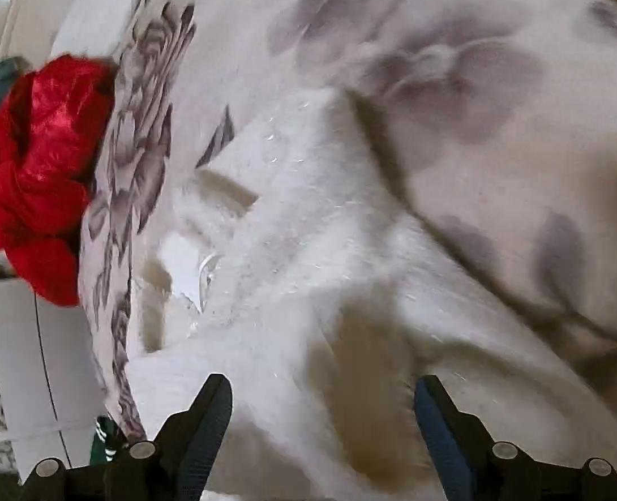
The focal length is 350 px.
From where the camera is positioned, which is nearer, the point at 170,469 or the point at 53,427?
the point at 170,469

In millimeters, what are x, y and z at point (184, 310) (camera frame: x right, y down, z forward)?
(-155, 72, 411)

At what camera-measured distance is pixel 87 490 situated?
0.057m

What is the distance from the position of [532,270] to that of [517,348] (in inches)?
1.63

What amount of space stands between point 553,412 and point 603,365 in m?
0.038

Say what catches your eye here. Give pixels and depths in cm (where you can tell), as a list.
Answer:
- green garment (104, 439)
- red garment (37, 178): 86.7 cm
- sweater (301, 222)

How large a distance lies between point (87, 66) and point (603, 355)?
4.367 ft

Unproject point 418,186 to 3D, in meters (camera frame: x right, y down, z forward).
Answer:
(0.065, -0.040, 0.200)

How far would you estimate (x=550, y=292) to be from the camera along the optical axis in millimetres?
144

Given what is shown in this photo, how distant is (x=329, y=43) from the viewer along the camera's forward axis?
263 mm

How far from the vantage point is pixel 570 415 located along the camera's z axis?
0.116m

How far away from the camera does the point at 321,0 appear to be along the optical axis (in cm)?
27.4

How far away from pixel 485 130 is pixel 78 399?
1.889 metres

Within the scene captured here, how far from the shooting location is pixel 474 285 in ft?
0.543

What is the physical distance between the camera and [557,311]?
14.1 cm

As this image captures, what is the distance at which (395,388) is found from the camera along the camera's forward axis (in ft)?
0.600

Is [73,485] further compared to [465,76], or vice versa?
[465,76]

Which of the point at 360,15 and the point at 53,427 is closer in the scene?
the point at 360,15
